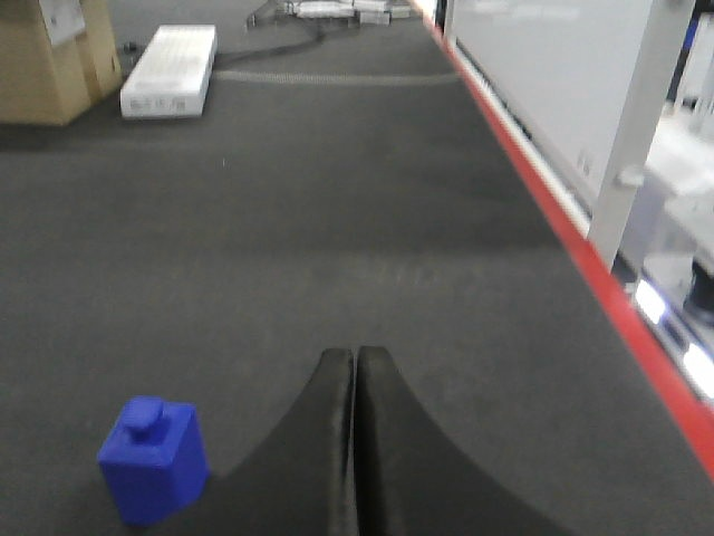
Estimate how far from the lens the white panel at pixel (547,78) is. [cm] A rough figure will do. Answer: I'd say 86 centimetres.
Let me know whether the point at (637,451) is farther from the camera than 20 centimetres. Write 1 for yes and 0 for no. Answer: 1
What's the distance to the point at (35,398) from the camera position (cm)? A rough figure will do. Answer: Its depth is about 45 centimetres.
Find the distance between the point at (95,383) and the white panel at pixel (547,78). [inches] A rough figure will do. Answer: Straight line: 29 inches.
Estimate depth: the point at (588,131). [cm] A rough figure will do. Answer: Looks like 71 centimetres.
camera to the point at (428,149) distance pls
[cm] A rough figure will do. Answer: The point at (428,149) sits about 91 centimetres away.
